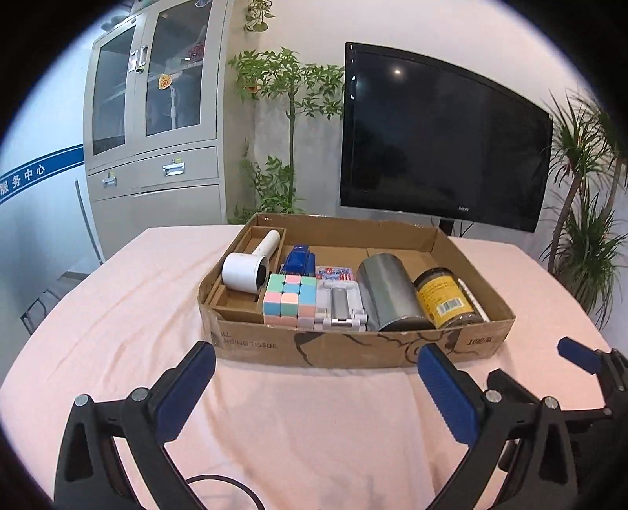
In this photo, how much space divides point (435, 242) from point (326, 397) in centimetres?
44.2

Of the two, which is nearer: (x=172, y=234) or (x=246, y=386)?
(x=246, y=386)

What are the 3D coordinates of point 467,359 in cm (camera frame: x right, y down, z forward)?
(21.7, 13.1, 27.8)

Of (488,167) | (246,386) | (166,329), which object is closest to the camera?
(246,386)

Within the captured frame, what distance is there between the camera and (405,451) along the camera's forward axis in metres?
0.18

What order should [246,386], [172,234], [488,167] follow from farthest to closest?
[488,167] → [172,234] → [246,386]

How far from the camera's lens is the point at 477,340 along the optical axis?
0.26 m

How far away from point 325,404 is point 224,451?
0.403 feet

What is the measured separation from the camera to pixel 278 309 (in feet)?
0.82

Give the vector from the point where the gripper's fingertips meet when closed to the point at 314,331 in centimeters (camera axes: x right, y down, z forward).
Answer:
(-0.1, 3.1, 11.3)

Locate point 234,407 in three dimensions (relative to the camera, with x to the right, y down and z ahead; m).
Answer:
(-0.089, 0.152, 0.220)

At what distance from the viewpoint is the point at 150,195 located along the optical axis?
29.63 inches

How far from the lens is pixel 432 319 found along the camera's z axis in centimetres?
27.2

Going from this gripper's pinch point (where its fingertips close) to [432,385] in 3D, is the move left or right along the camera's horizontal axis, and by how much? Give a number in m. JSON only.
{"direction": "right", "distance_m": 0.050}

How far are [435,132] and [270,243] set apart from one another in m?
0.78

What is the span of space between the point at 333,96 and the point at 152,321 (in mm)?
1058

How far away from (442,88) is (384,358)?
3.133 ft

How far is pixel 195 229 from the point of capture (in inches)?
25.42

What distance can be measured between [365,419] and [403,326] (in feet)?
0.37

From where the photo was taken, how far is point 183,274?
1.432 ft

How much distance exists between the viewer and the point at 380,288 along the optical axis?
0.31 metres

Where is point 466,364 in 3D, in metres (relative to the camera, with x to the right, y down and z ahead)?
(0.215, 0.138, 0.277)

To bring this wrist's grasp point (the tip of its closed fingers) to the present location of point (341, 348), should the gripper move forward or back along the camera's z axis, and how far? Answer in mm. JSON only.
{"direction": "forward", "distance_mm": 127}

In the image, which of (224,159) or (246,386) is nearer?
(246,386)

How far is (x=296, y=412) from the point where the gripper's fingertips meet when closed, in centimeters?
15.4

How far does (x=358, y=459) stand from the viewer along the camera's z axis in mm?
178

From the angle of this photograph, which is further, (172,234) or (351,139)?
(351,139)
